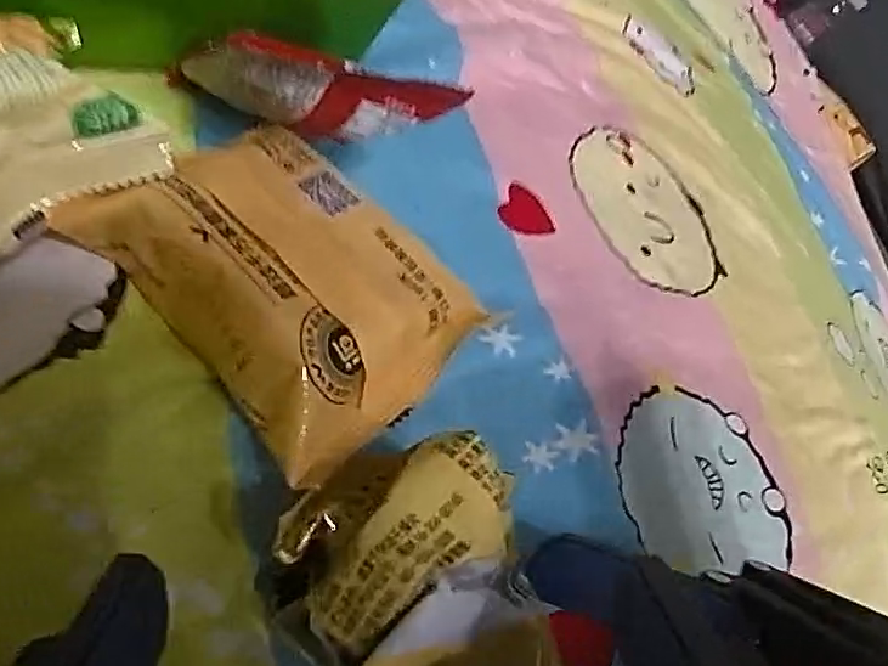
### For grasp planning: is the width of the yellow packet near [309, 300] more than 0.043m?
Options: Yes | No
Yes

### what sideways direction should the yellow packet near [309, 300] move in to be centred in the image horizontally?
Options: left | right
right

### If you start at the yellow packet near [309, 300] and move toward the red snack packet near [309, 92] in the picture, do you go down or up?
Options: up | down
up

